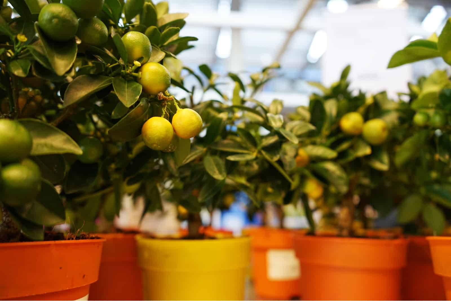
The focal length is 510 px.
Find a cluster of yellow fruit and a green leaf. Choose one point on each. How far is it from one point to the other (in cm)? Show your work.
Cluster of yellow fruit: pixel (172, 131), depth ≈ 47.2 cm
Green leaf: pixel (49, 139), depth ≈ 43.8 cm
Offset across the image ≈ 10.2 cm
Depth offset = 47.2 − 43.8 = 3.4 cm
Distance = √(offset across the image² + depth offset²) = √(10.2² + 3.4²) = 10.8 cm
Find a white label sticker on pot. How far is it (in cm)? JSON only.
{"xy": [283, 265], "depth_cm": 90.6}
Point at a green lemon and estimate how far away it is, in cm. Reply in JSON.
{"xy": [58, 21], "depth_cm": 44.2}
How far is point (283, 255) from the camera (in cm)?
90.7
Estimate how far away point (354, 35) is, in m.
0.948
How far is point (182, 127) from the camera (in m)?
0.471
